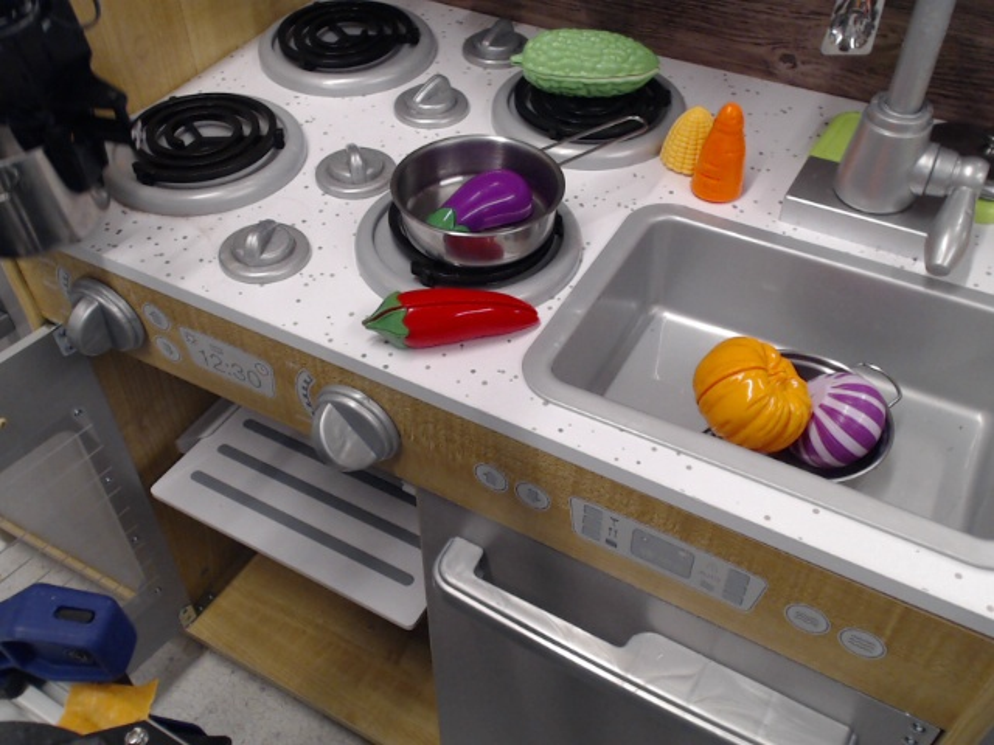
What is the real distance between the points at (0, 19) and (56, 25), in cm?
3.3
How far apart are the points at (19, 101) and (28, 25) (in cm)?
4.7
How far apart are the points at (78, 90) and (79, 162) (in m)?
0.041
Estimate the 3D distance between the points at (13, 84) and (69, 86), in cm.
2.6
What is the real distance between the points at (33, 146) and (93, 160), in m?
0.031
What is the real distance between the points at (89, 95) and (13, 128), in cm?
5.4
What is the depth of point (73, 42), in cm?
48.8
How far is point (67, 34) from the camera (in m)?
0.483
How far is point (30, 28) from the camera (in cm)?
45.7
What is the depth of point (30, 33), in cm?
45.8
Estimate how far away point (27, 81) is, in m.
0.470
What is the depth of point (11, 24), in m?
0.442
